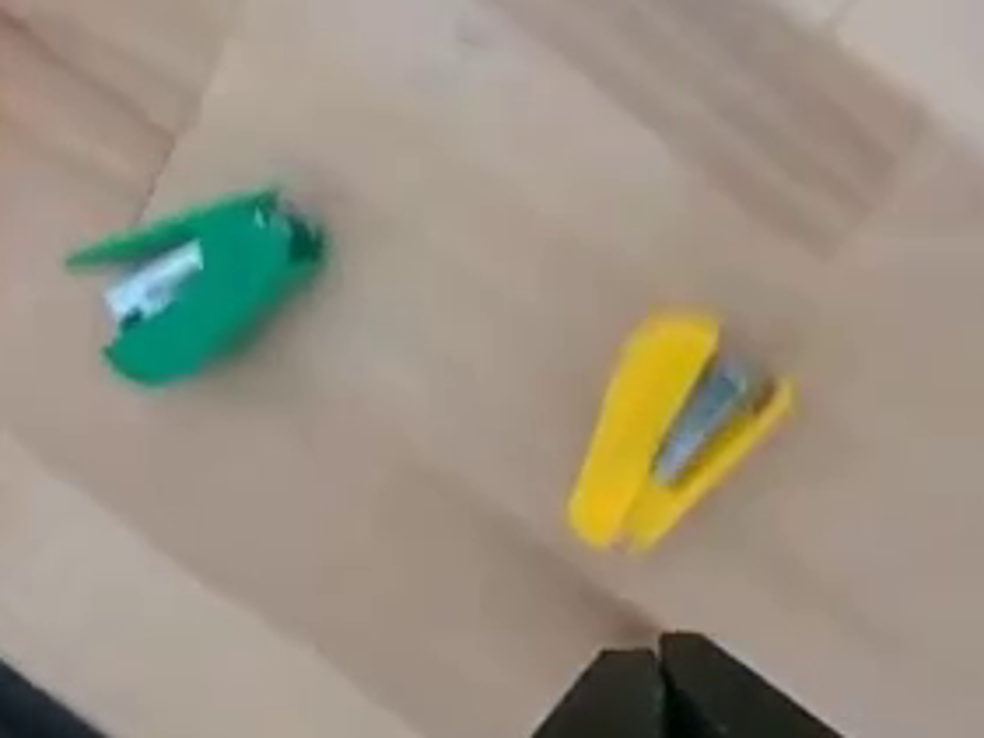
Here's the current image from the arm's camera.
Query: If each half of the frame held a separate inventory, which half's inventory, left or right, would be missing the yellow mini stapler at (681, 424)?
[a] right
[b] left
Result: [b]
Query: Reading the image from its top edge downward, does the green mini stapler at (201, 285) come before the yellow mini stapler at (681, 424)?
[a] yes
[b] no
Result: [a]
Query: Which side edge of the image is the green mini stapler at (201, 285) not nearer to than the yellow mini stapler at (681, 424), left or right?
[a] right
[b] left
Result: [a]
